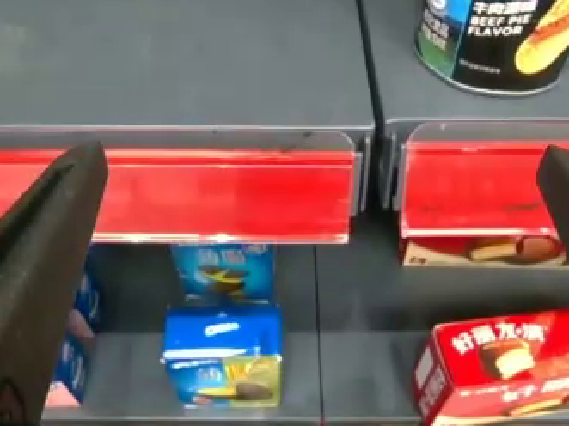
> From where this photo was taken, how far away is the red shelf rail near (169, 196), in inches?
8.7 in.
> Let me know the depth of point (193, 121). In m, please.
It's roughly 0.220 m from the lens.
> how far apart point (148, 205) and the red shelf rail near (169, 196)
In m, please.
Around 0.010 m, point to point.
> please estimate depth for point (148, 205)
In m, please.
0.223 m, roughly.
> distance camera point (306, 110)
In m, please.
I'd estimate 0.221 m.
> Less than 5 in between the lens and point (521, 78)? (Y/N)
N.
